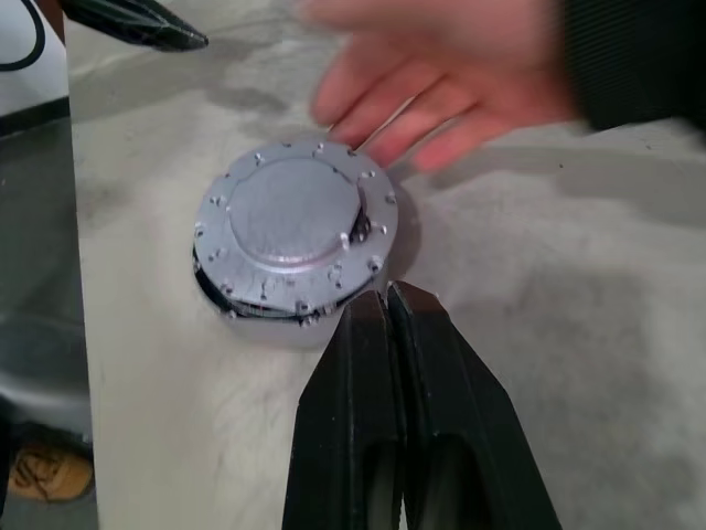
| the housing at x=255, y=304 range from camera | 18.3 cm |
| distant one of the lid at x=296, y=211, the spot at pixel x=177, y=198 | the spot at pixel x=177, y=198 |
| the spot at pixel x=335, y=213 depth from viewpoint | 19.4 cm |
